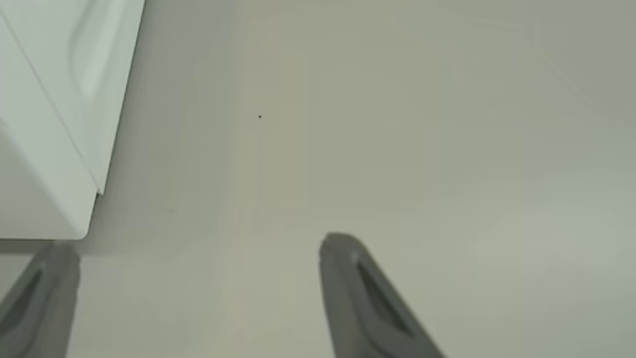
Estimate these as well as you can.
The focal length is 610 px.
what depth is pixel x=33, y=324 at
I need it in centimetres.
8 centimetres
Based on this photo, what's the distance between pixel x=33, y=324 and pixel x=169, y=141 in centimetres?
43 centimetres
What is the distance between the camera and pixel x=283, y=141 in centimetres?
50 centimetres
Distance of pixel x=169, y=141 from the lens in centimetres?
50 centimetres
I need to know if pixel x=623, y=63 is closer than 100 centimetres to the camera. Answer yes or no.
yes
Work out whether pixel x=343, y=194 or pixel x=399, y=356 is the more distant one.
pixel x=343, y=194
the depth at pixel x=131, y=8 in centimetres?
52 centimetres
